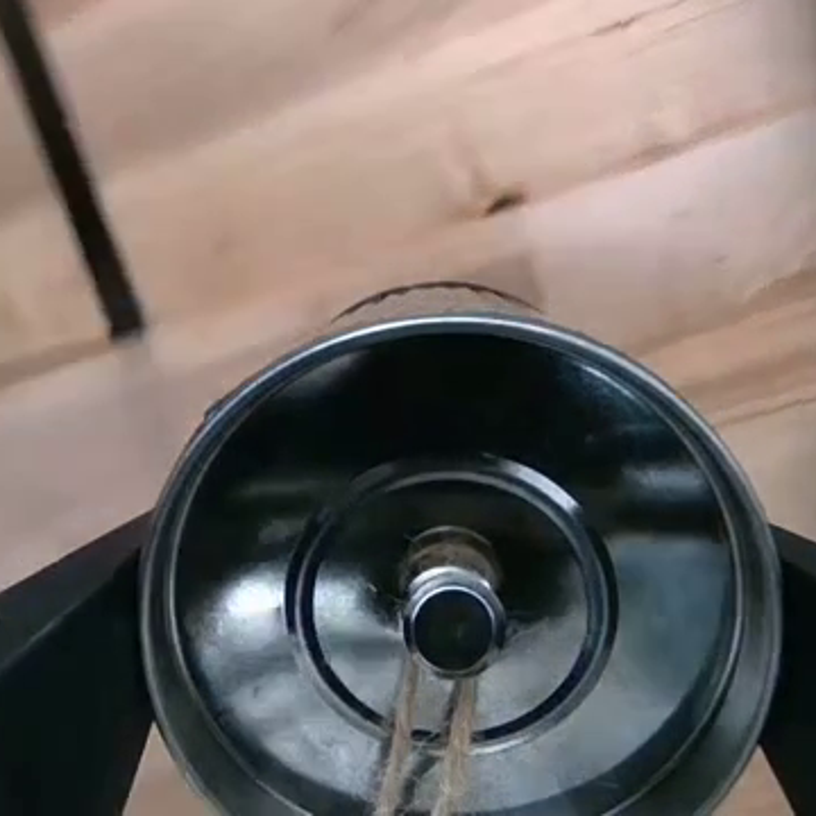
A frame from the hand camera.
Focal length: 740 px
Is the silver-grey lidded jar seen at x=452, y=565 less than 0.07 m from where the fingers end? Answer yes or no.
yes
